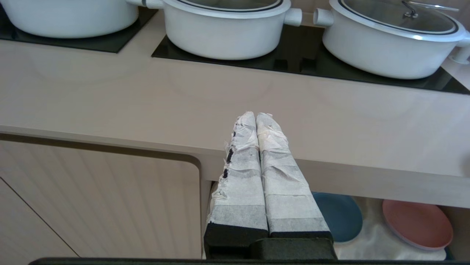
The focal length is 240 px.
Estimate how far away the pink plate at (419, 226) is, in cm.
70.6
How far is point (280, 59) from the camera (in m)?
0.617
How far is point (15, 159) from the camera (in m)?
0.416
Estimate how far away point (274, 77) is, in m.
0.553
